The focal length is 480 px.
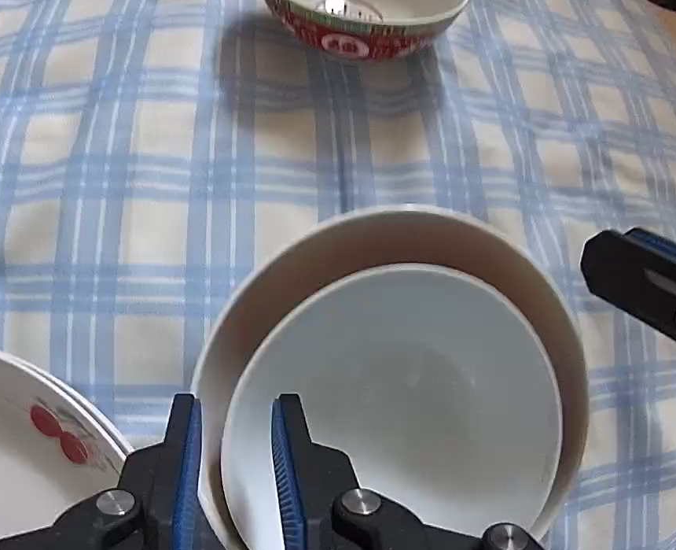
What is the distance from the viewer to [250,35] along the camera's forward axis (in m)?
0.24

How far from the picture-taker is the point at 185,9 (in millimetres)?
231

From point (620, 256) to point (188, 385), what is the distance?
16.1 centimetres

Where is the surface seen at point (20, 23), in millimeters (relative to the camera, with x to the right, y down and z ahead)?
(-183, -157, 218)

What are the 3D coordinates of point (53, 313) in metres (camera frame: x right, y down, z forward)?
(-0.118, 0.016, 0.177)

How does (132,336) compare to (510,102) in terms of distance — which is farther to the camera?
(510,102)

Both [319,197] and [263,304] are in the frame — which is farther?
[319,197]

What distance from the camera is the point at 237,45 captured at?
23.3 cm

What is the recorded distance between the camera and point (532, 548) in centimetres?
6.8

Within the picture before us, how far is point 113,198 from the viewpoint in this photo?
0.629 feet

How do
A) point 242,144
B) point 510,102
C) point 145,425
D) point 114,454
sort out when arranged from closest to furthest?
point 114,454, point 145,425, point 242,144, point 510,102

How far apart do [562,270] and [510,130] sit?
0.264 feet

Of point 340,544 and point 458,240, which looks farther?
point 458,240

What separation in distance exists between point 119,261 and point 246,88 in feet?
0.35

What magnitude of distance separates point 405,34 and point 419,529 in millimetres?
199

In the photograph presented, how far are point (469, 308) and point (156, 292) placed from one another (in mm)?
122

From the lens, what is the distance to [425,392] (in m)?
0.15

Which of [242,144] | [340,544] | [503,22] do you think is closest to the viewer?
[340,544]

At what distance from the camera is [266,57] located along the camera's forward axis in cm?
23.6

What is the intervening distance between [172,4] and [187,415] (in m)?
0.23

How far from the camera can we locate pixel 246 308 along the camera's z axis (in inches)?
5.69

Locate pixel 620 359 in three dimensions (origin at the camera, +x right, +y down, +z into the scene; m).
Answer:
(0.154, 0.042, 0.226)

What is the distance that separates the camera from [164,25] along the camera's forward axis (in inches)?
8.85
